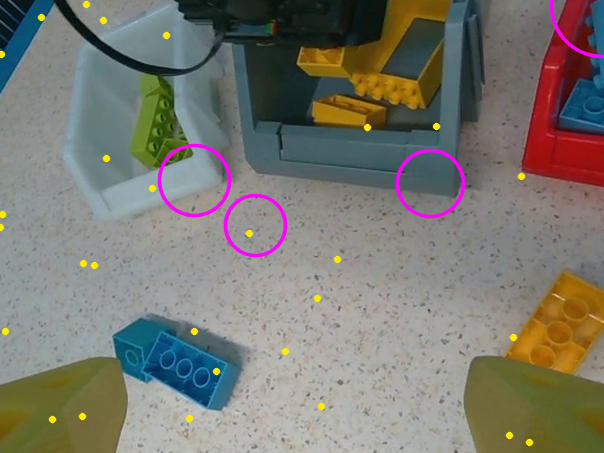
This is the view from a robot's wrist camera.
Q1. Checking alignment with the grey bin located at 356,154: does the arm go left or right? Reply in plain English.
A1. Pretty sure it's right.

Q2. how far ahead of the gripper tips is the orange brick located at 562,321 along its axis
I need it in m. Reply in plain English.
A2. About 0.132 m.

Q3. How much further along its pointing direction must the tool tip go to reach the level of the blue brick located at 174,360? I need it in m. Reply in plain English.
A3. Something like 0.181 m.

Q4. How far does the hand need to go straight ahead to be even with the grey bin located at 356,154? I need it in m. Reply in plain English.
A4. About 0.229 m.

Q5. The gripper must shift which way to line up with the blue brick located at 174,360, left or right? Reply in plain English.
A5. That's left.

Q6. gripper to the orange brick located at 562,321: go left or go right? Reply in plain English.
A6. My answer: right.

